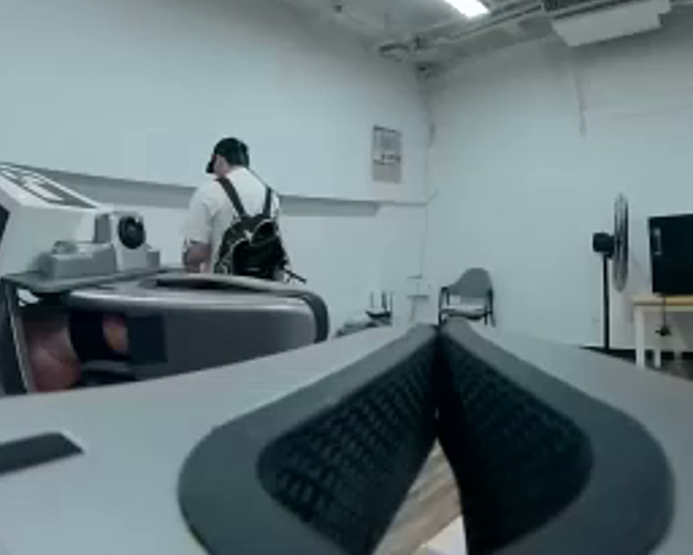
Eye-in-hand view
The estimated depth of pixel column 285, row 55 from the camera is 311 centimetres.
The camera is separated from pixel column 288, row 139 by 329 centimetres.
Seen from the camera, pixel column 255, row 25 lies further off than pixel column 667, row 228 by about 96 centimetres.
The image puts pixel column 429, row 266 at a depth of 449 centimetres.
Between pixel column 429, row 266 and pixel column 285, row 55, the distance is 262 centimetres.
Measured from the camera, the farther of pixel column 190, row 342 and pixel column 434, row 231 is pixel column 434, row 231.
